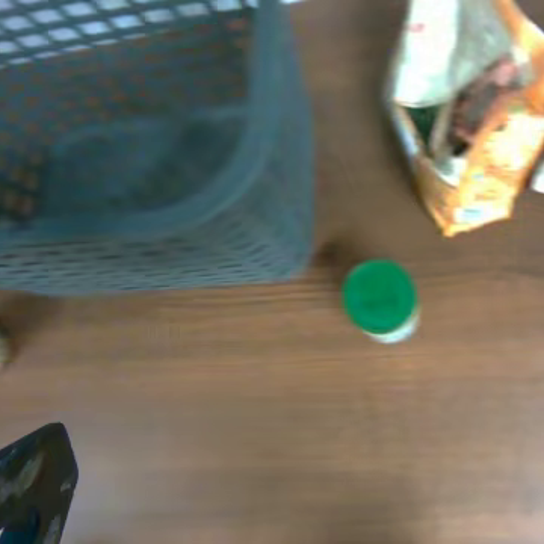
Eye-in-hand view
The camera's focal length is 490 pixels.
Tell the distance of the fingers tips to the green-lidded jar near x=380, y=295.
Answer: 34.8 cm
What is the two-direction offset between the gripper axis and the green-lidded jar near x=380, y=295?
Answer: right by 3.9 cm, down by 13.2 cm
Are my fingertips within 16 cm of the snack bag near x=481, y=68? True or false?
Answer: false
